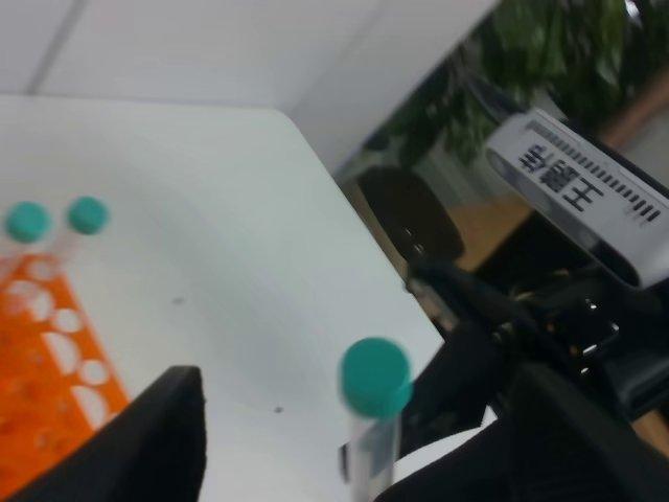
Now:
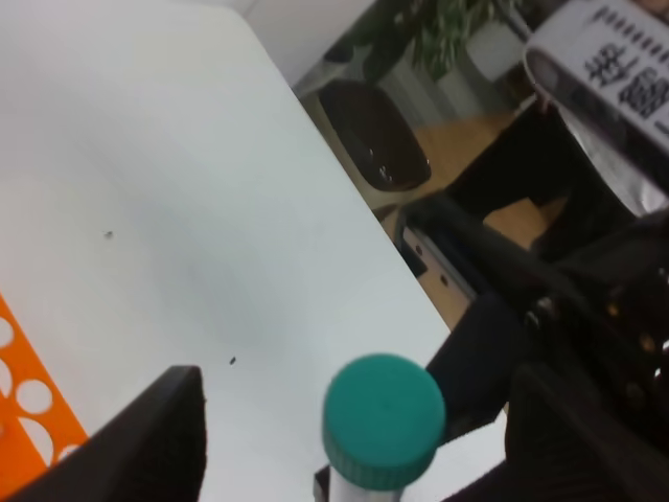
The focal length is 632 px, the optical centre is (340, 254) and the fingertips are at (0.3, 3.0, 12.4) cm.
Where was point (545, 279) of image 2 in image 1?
[508, 309]
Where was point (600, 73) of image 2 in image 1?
[529, 164]
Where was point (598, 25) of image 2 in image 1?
[529, 132]
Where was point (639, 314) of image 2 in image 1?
[571, 330]
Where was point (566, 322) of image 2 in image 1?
[524, 340]
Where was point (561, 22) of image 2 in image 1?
[505, 130]
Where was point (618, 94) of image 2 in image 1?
[540, 177]
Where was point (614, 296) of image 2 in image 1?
[550, 317]
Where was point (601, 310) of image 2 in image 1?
[543, 328]
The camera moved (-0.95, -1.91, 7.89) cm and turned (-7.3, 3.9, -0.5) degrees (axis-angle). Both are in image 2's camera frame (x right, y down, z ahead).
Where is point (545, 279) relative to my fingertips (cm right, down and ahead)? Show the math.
Match in image 1: (508, 309)
Lens distortion: small
Without the rotation = (508, 309) rotated by (7.3, -3.9, 0.5) degrees = (462, 229)
Shift in x = 462 - 545 = -83 px
Pixels from centre = 462 - 340 = 122 px
Depth = (focal length × move right - pixels from centre × move ahead) / shift = (632 × (-0.95) - 122 × 7.89) / (-83) = (-600.4 - 962.58) / (-83) = -1562.98 / (-83) = 18.8 cm
Right of the camera = (x - centre x) × depth / focal length = (545 - 340) × 18.8 / 632 = 6.1 cm
Down from the camera = (y - centre y) × depth / focal length = (279 - 254) × 18.8 / 632 = 0.7 cm
From the fingertips = (right, down, depth) - fingertips = (6.1, 0.7, 18.8) - (0.3, 3.0, 12.4) = (5.8, -2.3, 6.4) cm
Between the fingers? no
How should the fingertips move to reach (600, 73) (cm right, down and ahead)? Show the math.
Match in image 1: (529, 164)
Lens distortion: small
Without the rotation = (529, 164) rotated by (7.3, -3.9, 0.5) degrees = (488, 84)
Shift in x = 488 - 600 = -112 px
Pixels from centre = 488 - 340 = 148 px
Depth = (focal length × move right - pixels from centre × move ahead) / shift = (632 × (-0.95) - 148 × 7.89) / (-112) = (-600.4 - 1167.72) / (-112) = -1768.12 / (-112) = 15.8 cm
Right of the camera = (x - centre x) × depth / focal length = (600 - 340) × 15.8 / 632 = 6.5 cm
Down from the camera = (y - centre y) × depth / focal length = (73 - 254) × 15.8 / 632 = -4.5 cm
From the fingertips = (right, down, depth) - fingertips = (6.5, -4.5, 15.8) - (0.3, 3.0, 12.4) = (6.2, -7.5, 3.4) cm
Between the fingers? no
